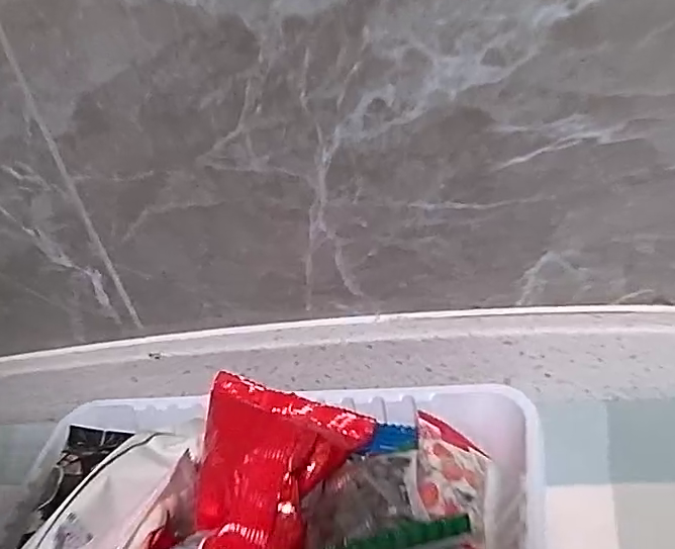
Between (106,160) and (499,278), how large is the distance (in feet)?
0.647

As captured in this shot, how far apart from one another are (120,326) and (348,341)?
5.41 inches

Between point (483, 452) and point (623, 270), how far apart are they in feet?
0.367

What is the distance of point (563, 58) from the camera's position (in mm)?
229

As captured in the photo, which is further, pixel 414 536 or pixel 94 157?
pixel 94 157

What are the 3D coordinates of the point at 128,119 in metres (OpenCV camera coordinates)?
(-0.095, -0.077, 0.276)

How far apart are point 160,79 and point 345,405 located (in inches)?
7.20

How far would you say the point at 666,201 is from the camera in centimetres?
25.0

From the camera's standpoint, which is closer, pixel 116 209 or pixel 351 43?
pixel 351 43

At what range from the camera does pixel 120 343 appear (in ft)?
1.160

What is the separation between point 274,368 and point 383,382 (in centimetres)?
5.8

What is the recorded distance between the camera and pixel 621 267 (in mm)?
273

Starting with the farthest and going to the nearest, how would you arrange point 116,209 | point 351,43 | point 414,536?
point 116,209
point 351,43
point 414,536

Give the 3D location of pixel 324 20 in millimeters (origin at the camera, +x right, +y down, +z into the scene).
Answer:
(-3, -105, 239)

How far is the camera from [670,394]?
0.930 feet

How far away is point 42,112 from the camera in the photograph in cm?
27.8

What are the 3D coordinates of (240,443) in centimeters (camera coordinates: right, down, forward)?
(-4.0, 6.9, 24.6)

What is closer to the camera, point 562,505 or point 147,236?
point 562,505

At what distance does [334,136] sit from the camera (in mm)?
267

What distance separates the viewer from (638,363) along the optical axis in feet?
0.912

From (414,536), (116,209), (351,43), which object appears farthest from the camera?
(116,209)

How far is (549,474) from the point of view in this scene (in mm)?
268

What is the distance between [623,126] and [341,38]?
0.393 ft
